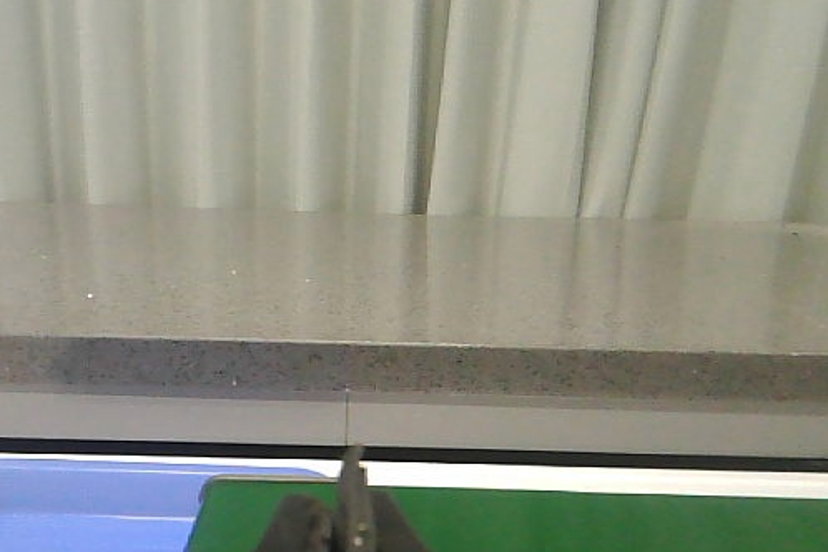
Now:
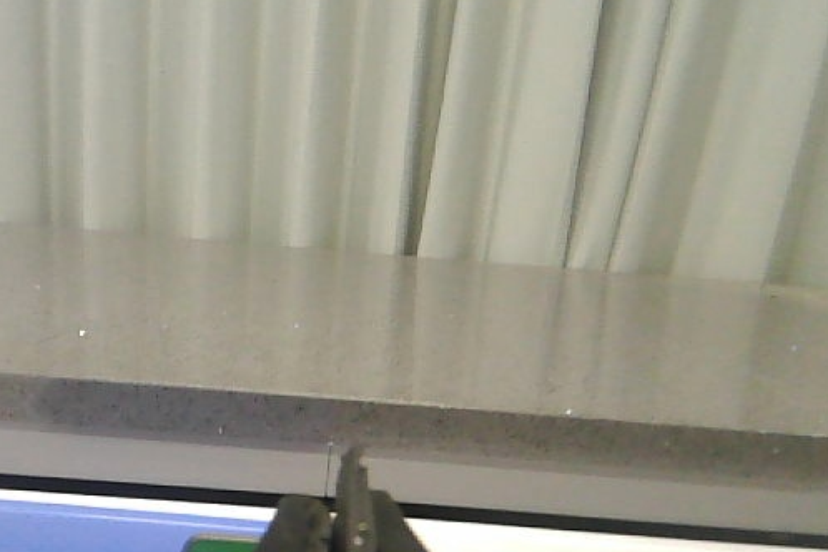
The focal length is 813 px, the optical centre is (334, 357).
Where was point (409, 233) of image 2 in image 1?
[417, 194]
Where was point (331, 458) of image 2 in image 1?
[349, 405]
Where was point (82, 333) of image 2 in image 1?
[90, 296]
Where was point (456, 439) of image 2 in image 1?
[476, 379]
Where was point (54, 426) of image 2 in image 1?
[65, 386]
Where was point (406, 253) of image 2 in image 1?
[415, 212]
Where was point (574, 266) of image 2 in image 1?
[588, 216]
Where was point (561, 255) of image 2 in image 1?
[573, 207]
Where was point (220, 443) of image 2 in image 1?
[234, 395]
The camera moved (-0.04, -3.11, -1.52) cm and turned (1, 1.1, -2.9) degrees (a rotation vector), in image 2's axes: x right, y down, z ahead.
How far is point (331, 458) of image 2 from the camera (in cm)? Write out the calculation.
Match in image 1: (349, 405)
Lens distortion: small
Corrected for the turn = (349, 405) rotated by (-1, -1.1, 2.9) degrees = (331, 420)
Shift in y = 420 - 458 = -38 px
Pixels from centre = 420 - 357 = 63 px
Depth = (focal length · move down - pixels from centre · move ahead) / shift = (813 · (-3.11) - 63 · (-1.52)) / (-38) = (-2528.43 - (-95.76)) / (-38) = -2432.67 / (-38) = 64.0 cm
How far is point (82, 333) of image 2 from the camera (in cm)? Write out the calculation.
Match in image 1: (90, 296)
Lens distortion: small
Corrected for the turn = (90, 296) rotated by (-1, -1.1, 2.9) degrees = (76, 297)
Shift in y = 297 - 333 = -36 px
Pixels from centre = 297 - 357 = -60 px
Depth = (focal length · move down - pixels from centre · move ahead) / shift = (813 · (-3.11) - (-60) · (-1.52)) / (-36) = (-2528.43 - 91.2) / (-36) = -2619.63 / (-36) = 72.8 cm
